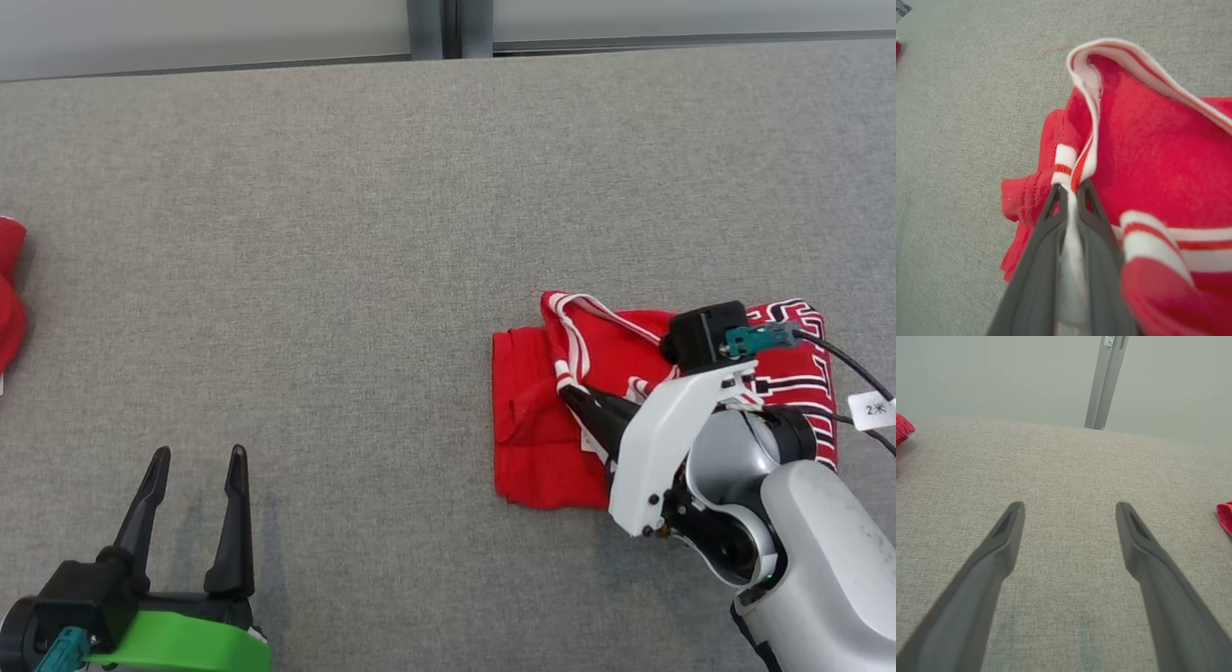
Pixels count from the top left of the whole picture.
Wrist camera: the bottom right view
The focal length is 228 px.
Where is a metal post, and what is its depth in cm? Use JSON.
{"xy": [1107, 377], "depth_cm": 64.8}
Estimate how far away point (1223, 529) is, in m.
0.226
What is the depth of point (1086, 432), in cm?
38.9
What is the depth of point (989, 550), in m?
0.077
